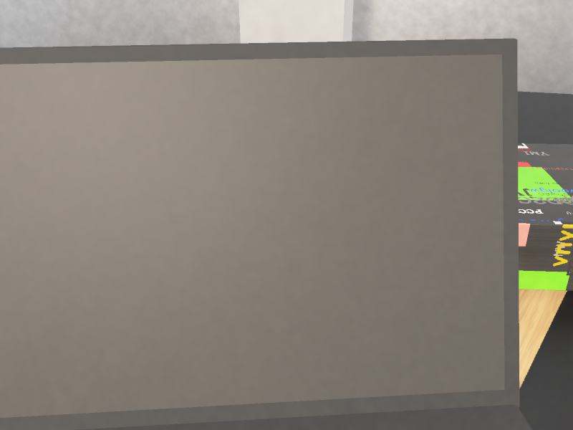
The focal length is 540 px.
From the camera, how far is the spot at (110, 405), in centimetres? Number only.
29.9
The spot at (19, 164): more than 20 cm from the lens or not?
Yes.
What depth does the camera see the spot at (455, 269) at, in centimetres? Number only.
30.6
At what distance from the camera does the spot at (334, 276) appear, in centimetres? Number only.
30.2
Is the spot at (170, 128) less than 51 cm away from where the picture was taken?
Yes.
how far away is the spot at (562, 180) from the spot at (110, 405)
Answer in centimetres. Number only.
41.7
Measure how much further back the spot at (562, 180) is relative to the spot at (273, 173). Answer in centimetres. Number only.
19.0
